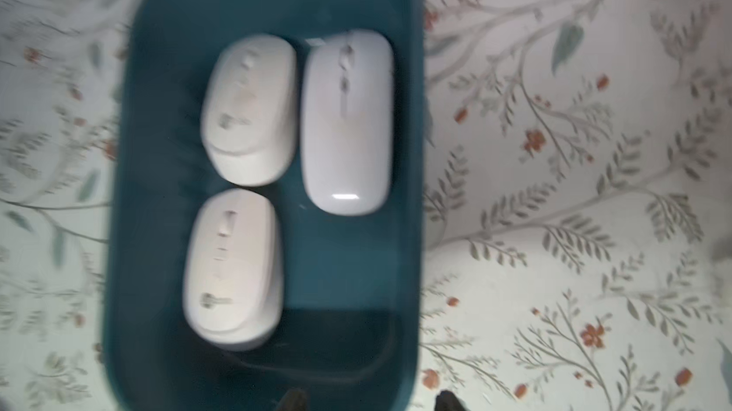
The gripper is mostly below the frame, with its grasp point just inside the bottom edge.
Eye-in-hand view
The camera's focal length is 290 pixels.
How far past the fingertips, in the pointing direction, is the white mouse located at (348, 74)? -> 5.5 inches
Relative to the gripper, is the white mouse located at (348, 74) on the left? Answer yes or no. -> Yes
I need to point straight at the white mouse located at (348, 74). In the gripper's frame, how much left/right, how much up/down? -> Left: 0.6 inches / up: 3.7 inches
